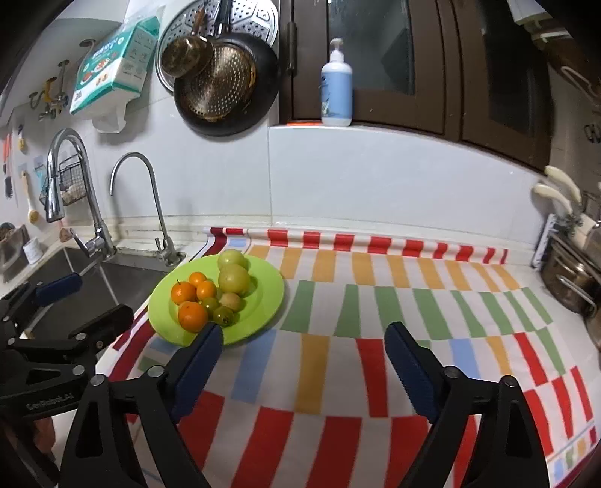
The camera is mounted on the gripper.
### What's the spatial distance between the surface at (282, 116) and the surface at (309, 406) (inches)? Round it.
20 inches

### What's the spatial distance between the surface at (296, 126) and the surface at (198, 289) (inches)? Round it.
13 inches

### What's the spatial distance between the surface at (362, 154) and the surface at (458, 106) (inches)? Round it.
11 inches

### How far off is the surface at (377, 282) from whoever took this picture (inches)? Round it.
15 inches

